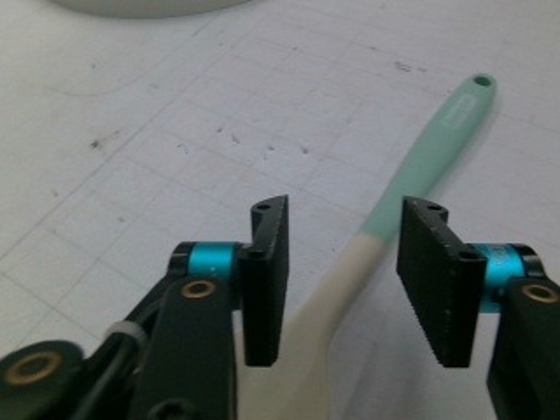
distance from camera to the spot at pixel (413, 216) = 3.5 in
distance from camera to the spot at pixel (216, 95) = 7.1 in
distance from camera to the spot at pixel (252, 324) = 2.9 in
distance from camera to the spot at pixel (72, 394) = 2.0 in
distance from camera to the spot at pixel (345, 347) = 4.4 in
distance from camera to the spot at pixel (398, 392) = 4.1 in
